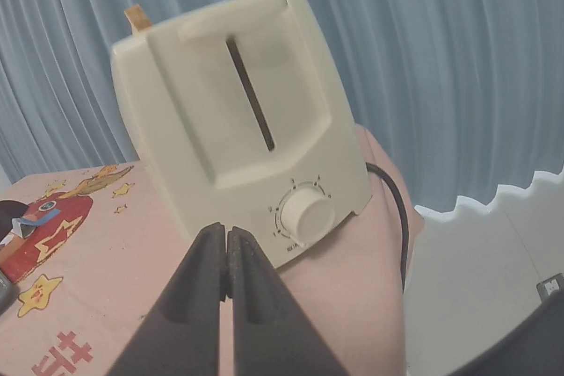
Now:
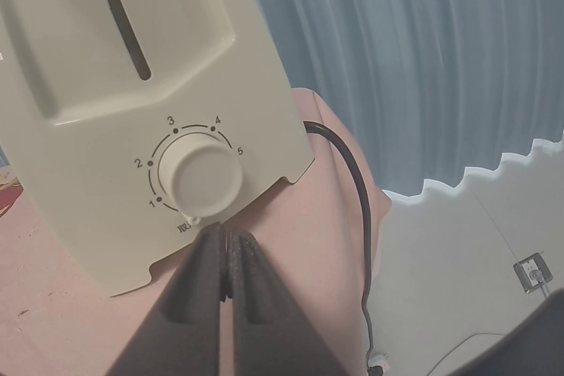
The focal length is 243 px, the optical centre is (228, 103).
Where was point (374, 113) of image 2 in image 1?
[412, 130]
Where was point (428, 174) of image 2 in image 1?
[461, 190]
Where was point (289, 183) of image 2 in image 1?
[355, 215]
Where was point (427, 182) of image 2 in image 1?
[460, 198]
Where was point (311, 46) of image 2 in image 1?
[352, 65]
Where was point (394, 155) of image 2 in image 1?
[429, 172]
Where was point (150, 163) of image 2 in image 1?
[277, 209]
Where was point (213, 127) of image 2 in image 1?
[316, 182]
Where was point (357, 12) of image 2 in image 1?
[397, 32]
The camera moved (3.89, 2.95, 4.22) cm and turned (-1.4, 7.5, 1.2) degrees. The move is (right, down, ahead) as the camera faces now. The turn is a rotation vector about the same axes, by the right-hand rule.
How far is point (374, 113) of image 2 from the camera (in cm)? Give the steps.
Match in image 1: (412, 130)
Lens distortion: too large to triangulate
Depth by eye ≈ 76.0 cm
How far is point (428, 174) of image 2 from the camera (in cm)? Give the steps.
Match in image 1: (461, 190)
Lens distortion: too large to triangulate
Depth by eye ≈ 79.0 cm
